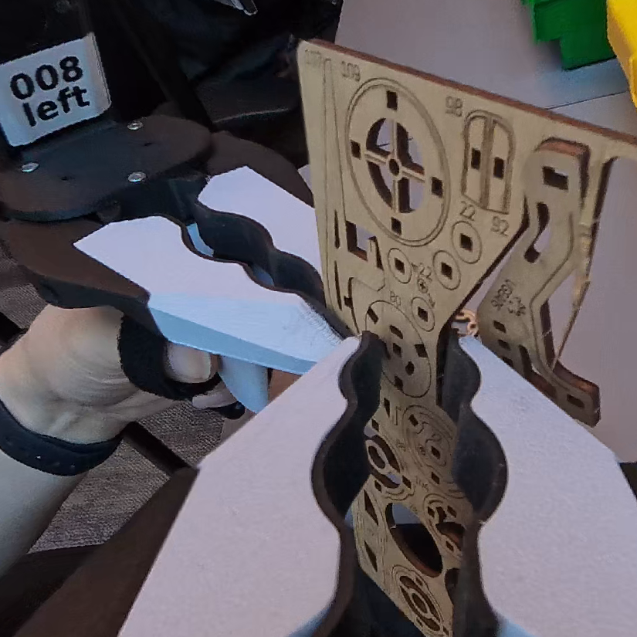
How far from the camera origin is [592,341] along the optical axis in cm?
27.5

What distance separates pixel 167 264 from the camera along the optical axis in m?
0.189

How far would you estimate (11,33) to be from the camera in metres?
0.217

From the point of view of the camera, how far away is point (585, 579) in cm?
6.8

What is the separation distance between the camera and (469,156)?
11.2cm

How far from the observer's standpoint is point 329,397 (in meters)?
0.110

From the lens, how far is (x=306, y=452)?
9.6cm

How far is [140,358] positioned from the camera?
0.666 feet

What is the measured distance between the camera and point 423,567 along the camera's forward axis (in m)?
0.177
